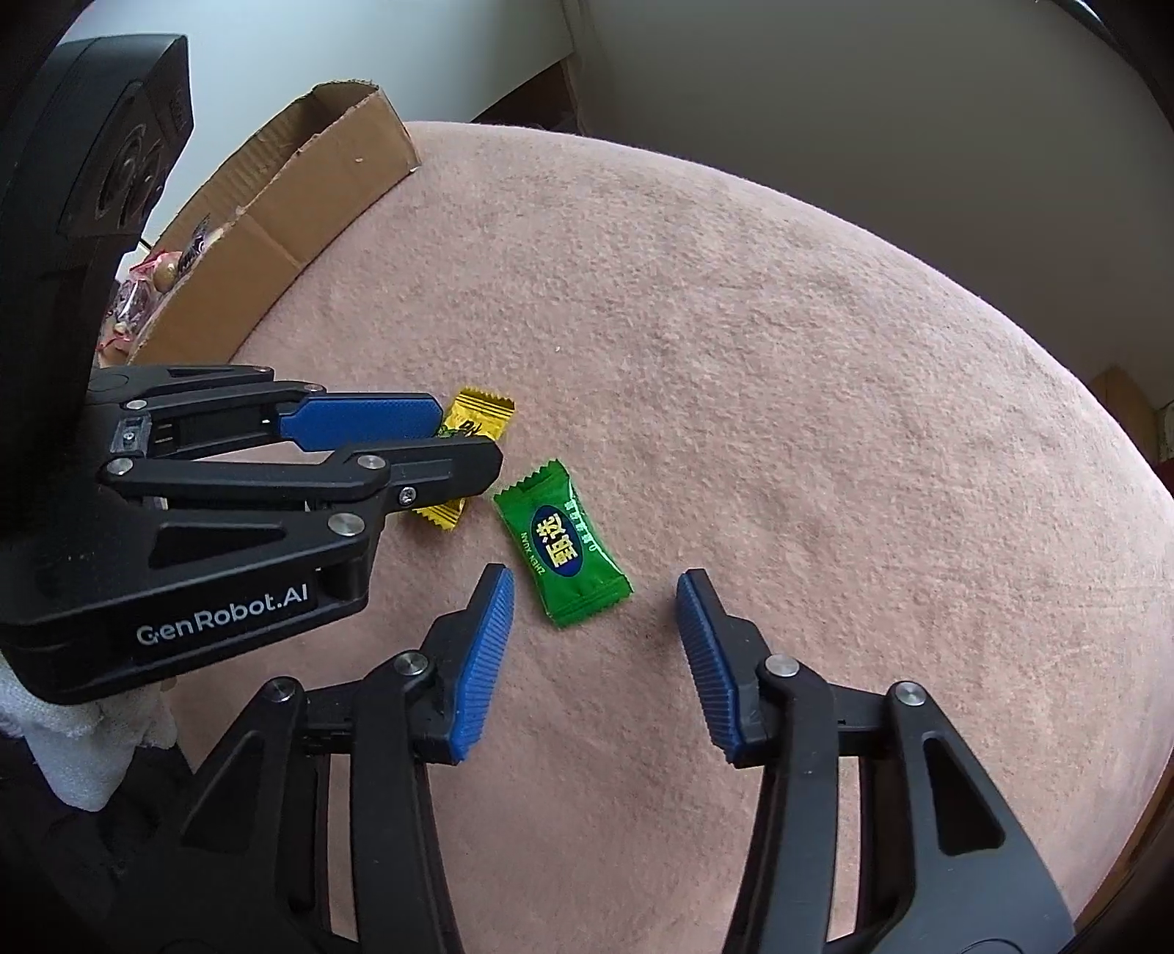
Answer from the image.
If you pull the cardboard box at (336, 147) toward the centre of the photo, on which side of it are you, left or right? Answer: Right.
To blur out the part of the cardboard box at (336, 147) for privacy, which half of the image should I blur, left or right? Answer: Left.
